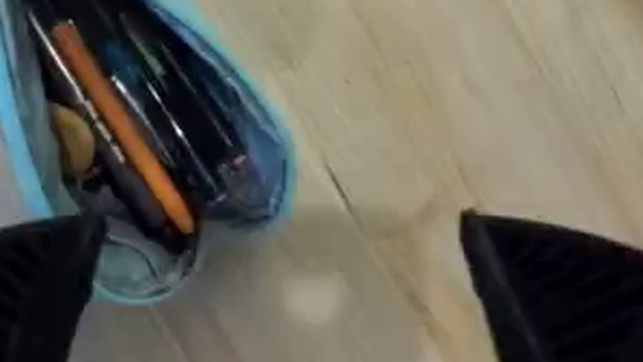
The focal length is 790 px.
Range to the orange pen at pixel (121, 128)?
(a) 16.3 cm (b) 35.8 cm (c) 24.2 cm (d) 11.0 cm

b

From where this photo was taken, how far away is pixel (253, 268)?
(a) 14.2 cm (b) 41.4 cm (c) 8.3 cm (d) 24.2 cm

b

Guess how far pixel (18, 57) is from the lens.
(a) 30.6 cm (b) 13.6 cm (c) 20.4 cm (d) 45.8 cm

a

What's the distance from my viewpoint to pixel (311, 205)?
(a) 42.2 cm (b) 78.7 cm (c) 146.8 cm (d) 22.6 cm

a

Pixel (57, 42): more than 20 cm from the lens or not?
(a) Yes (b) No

a

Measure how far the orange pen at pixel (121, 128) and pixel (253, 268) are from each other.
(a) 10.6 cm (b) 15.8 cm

a

